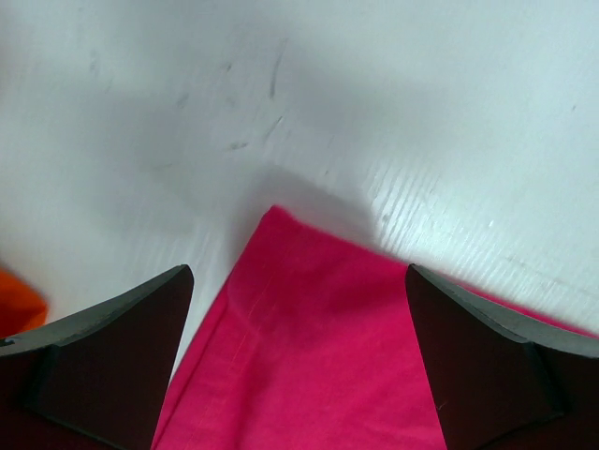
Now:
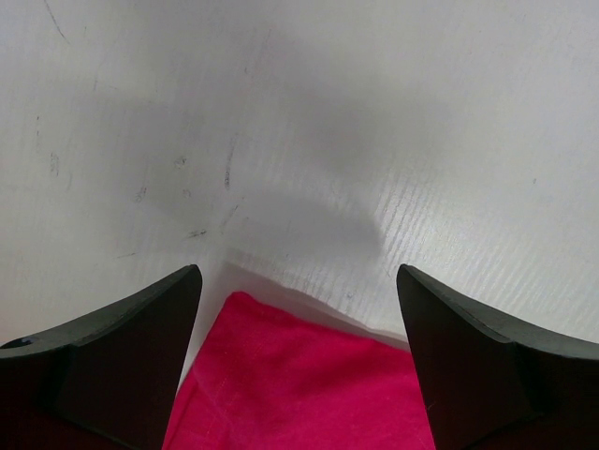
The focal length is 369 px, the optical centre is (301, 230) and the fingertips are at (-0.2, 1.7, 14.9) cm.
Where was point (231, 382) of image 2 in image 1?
[268, 296]
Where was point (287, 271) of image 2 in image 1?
[327, 185]
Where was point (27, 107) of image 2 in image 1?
out of view
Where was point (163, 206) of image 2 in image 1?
[205, 115]
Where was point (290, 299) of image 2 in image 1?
[330, 212]
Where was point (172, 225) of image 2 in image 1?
[214, 136]
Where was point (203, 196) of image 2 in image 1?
[247, 105]
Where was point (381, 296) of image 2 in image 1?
[415, 221]
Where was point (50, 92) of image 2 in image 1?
out of view
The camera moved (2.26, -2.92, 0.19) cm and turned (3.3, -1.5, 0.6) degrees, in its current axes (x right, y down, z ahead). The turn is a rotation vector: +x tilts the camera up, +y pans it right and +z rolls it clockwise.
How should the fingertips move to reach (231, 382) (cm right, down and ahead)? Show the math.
In image 1: (268, 296)
Lens distortion: small
Corrected for the turn = (268, 296) rotated by (-3.3, 1.5, -0.6) degrees = (278, 318)
Shift in y = 318 - 382 = -64 px
Pixels from centre = 318 - 230 = 88 px
Depth = (focal length * move down - pixels from centre * move ahead) / shift = (369 * (-2.92) - 88 * 0.19) / (-64) = (-1077.48 - 16.72) / (-64) = -1094.2 / (-64) = 17.1 cm
Right of the camera = (x - centre x) * depth / focal length = (231 - 301) * 17.1 / 369 = -3.2 cm
Down from the camera = (y - centre y) * depth / focal length = (382 - 230) * 17.1 / 369 = 7.0 cm
Offset = (right, down, depth) - fingertips = (-3.2, 7.0, 17.1) - (-0.2, 1.7, 14.9) = (-3.0, 5.3, 2.2) cm
Is that point where the fingertips would close? no
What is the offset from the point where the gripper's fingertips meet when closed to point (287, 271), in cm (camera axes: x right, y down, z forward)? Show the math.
In image 1: (327, 185)
Lens distortion: small
Corrected for the turn = (327, 185) rotated by (-3.3, 1.5, -0.6) degrees = (336, 206)
Shift in y = 206 - 271 = -65 px
Pixels from centre = 206 - 230 = -24 px
Depth = (focal length * move down - pixels from centre * move ahead) / shift = (369 * (-2.92) - (-24) * 0.19) / (-65) = (-1077.48 - (-4.56)) / (-65) = -1072.92 / (-65) = 16.5 cm
Right of the camera = (x - centre x) * depth / focal length = (287 - 301) * 16.5 / 369 = -0.6 cm
Down from the camera = (y - centre y) * depth / focal length = (271 - 230) * 16.5 / 369 = 1.8 cm
Offset = (right, down, depth) - fingertips = (-0.6, 1.8, 16.5) - (-0.2, 1.7, 14.9) = (-0.4, 0.1, 1.6) cm
Is that point where the fingertips would close? maybe
